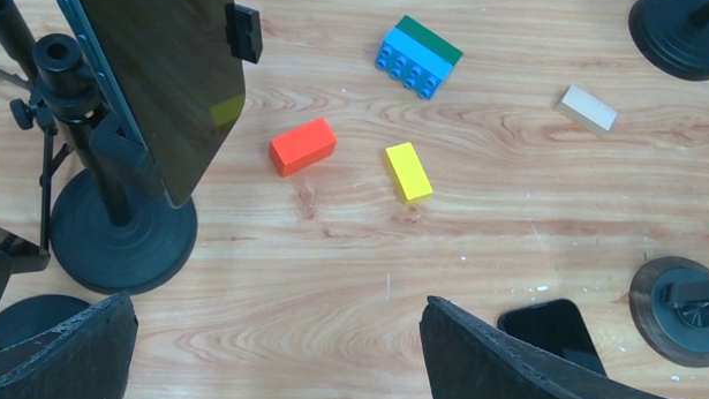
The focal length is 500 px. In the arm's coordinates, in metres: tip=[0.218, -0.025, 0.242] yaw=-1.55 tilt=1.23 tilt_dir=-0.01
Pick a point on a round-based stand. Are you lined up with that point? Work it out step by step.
Round-based stand: at (692, 332)
Where the gripper would land if it went straight down: (256, 374)
Offset right in the picture ≈ 0.354 m
Offset up in the picture ≈ 0.036 m
Picture right, in the arm's axes = (cos(yaw), sin(yaw)) = (cos(-1.55), sin(-1.55)) = (0.021, -1.000)
Picture up, in the arm's axes = (-sin(yaw), cos(yaw)) = (1.000, 0.021)
Move = offset right × picture right + offset up × picture up = 0.354 × (0.021, -1.000) + 0.036 × (1.000, 0.021) = (0.043, -0.353) m
Target = tip + move = (0.218, -0.025) + (0.043, -0.353) = (0.261, -0.378) m
Distance to move = √(0.043² + (-0.353)²) = 0.356 m
Lined up (within 0.02 m)? 0.356 ≥ 0.02, so no
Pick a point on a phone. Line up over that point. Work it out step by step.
Phone: at (547, 324)
Where the gripper would land if it went straight down: (256, 374)
Offset right in the picture ≈ 0.231 m
Offset up in the picture ≈ 0.040 m
Picture right, in the arm's axes = (cos(yaw), sin(yaw)) = (cos(-1.55), sin(-1.55)) = (0.021, -1.000)
Picture up, in the arm's axes = (-sin(yaw), cos(yaw)) = (1.000, 0.021)
Move = offset right × picture right + offset up × picture up = 0.231 × (0.021, -1.000) + 0.040 × (1.000, 0.021) = (0.045, -0.230) m
Target = tip + move = (0.218, -0.025) + (0.045, -0.230) = (0.263, -0.255) m
Distance to move = √(0.045² + (-0.230)²) = 0.234 m
Lined up already (within 0.02 m)? 0.234 ≥ 0.02, so no
